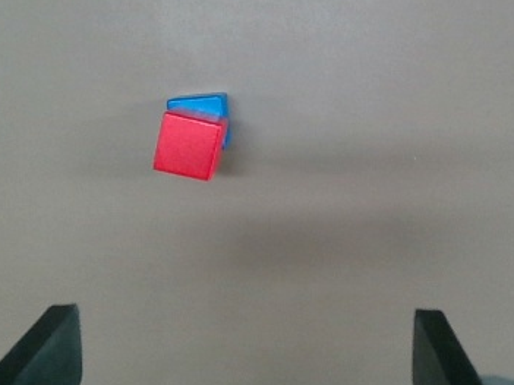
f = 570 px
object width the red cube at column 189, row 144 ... 51 mm
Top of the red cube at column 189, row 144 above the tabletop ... 98 mm
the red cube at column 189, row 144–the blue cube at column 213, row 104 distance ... 63 mm
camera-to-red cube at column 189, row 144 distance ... 463 mm
